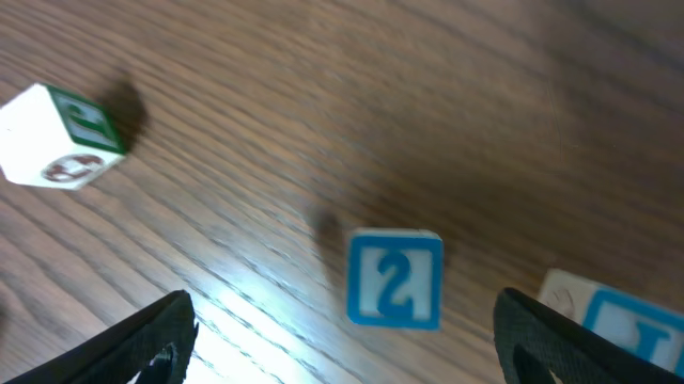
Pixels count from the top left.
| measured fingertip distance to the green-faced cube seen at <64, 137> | 127 millimeters |
